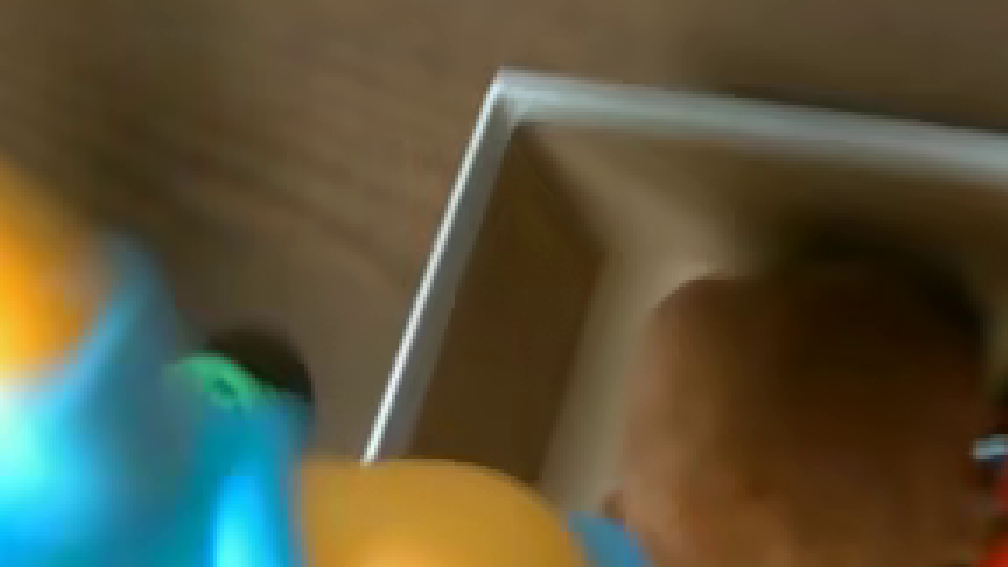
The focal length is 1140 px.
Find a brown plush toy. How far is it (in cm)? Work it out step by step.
Pixel: (796, 502)
Opposite edges: (617, 511), (978, 511)
Apparent span = 978 - 617 = 361 px
Actual span: about 7.6 cm
Distance from the camera = focal length * actual span / apparent span = 1140 * 7.6 / 361 = 24.0 cm
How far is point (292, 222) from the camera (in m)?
0.369
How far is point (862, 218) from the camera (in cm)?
25.0
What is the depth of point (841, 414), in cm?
23.8
